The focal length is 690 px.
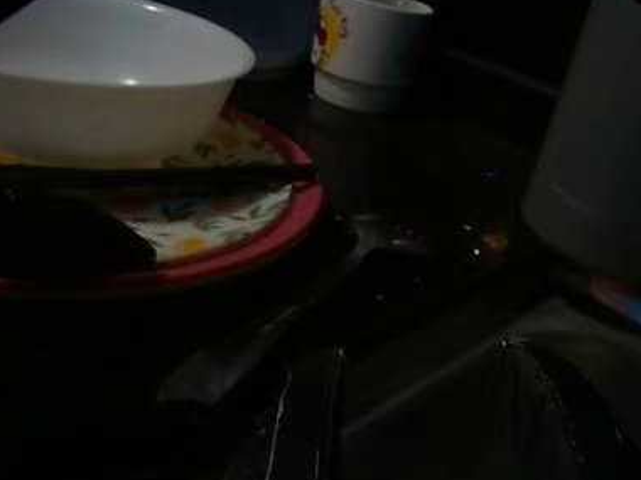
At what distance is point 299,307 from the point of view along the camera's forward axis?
0.263 m

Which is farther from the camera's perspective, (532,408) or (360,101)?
(360,101)

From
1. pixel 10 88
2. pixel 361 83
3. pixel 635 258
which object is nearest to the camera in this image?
pixel 10 88

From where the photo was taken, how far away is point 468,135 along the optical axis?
1.725 feet

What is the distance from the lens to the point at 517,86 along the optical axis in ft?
1.682

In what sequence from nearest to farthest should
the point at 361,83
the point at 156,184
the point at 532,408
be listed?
1. the point at 532,408
2. the point at 156,184
3. the point at 361,83

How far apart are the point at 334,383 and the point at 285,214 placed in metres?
0.196

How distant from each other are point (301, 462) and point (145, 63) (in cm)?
33.3

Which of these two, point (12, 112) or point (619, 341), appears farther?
point (619, 341)

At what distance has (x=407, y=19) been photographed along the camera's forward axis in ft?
1.597

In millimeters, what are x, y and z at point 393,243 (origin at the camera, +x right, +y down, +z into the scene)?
(34, 1, 314)

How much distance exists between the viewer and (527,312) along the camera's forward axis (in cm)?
36.6

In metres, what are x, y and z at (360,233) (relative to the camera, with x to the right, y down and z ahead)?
(0.019, -0.003, 0.315)

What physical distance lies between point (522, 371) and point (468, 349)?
23.3 cm

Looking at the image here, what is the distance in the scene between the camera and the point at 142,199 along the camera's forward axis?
0.933 feet

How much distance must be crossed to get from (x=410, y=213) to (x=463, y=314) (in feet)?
0.251

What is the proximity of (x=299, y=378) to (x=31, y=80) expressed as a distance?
0.182m

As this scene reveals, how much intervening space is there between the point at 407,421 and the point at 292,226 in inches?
3.92

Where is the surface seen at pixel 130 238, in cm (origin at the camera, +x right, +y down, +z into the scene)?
(-5.9, -0.1, 21.9)

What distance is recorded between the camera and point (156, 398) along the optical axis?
8.05 inches

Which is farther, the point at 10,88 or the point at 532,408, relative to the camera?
the point at 10,88

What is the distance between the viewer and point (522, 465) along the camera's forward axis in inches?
3.50

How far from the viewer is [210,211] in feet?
0.941
